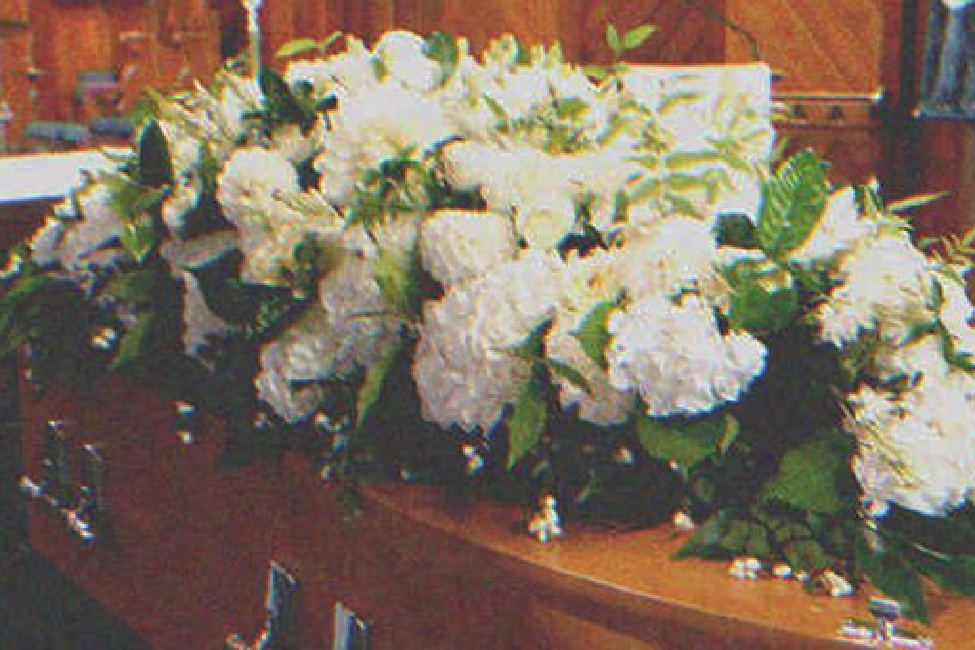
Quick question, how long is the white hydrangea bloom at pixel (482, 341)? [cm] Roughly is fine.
18 centimeters

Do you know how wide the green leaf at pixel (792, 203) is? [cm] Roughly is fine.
6 centimeters

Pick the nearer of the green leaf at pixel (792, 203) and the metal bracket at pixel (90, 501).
the green leaf

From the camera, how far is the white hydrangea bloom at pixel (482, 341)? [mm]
1714 millimeters

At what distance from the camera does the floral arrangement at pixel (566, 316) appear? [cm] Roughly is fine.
172 centimeters

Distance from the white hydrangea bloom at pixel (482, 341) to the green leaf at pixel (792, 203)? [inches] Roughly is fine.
12 inches

